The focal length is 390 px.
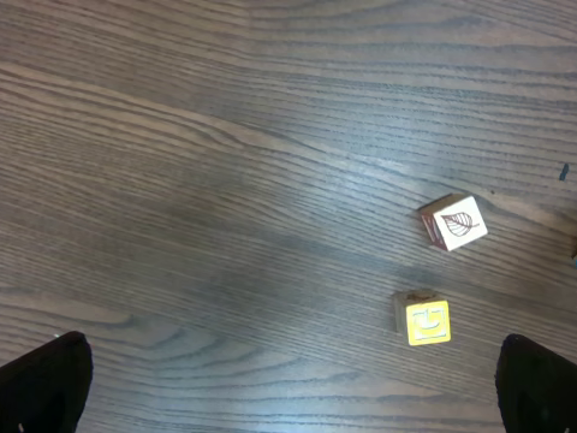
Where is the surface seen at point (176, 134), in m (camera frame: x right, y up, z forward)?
(-0.083, 0.061, 0.290)

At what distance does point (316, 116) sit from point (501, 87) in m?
0.142

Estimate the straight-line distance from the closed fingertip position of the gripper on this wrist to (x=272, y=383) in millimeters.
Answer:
232

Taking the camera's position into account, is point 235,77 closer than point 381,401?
Yes

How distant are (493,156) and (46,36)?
344 mm

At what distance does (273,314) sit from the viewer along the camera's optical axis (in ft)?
0.988

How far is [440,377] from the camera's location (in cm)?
30.8

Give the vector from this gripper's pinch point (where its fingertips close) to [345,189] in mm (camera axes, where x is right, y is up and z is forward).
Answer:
(44, 54, 200)

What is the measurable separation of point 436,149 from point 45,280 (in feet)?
1.032

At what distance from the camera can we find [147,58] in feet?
0.936

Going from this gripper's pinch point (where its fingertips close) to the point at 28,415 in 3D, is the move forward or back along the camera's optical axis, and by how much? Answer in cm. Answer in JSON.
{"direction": "back", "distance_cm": 2.2}

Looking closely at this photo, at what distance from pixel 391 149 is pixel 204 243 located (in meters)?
0.157

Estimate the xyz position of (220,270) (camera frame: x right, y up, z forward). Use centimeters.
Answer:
(-5.2, -4.1, 29.8)

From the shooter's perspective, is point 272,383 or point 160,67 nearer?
point 160,67

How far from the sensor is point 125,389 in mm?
304

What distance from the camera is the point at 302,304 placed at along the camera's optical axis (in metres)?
0.301

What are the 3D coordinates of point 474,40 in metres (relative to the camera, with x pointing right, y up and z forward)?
(0.138, 0.131, 0.289)

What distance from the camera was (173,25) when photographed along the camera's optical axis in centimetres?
28.4

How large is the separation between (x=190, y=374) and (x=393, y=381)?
6.31 inches

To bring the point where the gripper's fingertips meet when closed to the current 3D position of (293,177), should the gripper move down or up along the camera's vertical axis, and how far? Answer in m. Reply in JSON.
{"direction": "up", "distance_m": 0.063}

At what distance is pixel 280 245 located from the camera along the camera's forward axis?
0.297 meters

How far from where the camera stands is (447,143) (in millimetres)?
294

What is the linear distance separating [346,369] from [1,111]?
326 millimetres

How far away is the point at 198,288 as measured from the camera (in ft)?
0.979
